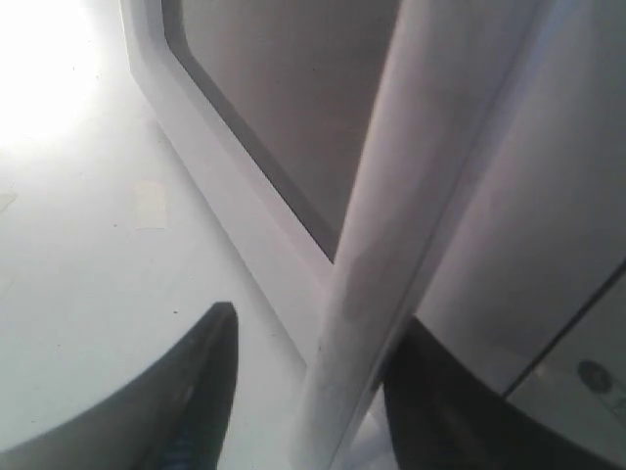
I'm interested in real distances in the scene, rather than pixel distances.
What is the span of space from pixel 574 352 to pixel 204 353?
0.228 ft

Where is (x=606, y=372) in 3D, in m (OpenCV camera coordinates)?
(0.053, 0.028, 0.088)

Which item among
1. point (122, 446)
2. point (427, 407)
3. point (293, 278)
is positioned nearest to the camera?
point (122, 446)

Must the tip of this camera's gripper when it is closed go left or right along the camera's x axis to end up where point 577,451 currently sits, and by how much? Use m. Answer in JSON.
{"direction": "right", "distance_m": 0.036}

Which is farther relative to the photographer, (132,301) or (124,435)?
(132,301)

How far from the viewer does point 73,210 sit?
311 mm

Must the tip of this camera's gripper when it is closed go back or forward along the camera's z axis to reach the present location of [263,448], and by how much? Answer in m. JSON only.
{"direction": "forward", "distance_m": 0.103}

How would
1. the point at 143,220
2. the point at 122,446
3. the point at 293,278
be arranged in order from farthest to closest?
1. the point at 143,220
2. the point at 293,278
3. the point at 122,446

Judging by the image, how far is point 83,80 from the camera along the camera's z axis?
419 millimetres

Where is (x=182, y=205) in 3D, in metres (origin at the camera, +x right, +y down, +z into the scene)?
(-0.088, -0.007, 0.328)

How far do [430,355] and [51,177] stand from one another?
1.028 feet

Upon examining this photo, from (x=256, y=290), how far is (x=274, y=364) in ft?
0.160

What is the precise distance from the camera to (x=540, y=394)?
4.04 inches

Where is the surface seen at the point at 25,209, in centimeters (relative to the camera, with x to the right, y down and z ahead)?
(-17.9, -0.4, 30.6)

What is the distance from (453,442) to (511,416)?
0.012 m

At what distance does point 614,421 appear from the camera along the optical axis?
0.291 ft

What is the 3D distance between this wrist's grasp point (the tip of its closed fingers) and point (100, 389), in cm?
15.8

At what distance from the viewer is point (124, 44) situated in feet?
1.555

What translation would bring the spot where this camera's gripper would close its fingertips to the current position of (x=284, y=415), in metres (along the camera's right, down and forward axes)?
(-0.013, 0.065, 0.115)

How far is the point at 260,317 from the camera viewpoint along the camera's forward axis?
0.893ft

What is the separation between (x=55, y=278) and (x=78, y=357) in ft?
0.179

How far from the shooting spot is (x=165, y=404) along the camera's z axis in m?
0.073

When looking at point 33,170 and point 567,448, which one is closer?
point 567,448

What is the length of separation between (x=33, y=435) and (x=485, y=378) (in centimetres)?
19.9

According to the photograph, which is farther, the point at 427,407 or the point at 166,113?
the point at 166,113

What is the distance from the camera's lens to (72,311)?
0.849 feet

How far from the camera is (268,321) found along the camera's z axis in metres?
0.271
